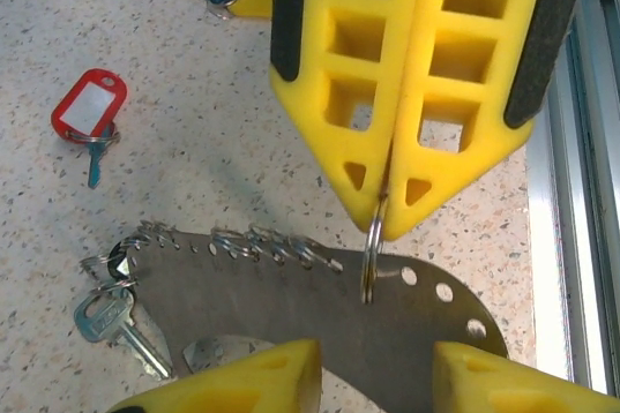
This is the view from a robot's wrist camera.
Q1. wrist cam: the red-tagged key at (88,109) above or below the jaws' center line, how far
Tell me briefly.
A1. About 1.2 cm up.

Q2. how much do we shift the wrist sideways to center the fingers on the silver key at (109,323)
Tell me briefly.
A2. Roughly 11.4 cm left.

Q3. How far should the hand move laterally to line up with the red-tagged key at (88,109)? Answer in a sentence.
A3. That's 14.5 cm left.

Q4. Estimate how far from the lens the red-tagged key at (88,109) is. Tell me briefly.
A4. Around 22.4 cm.

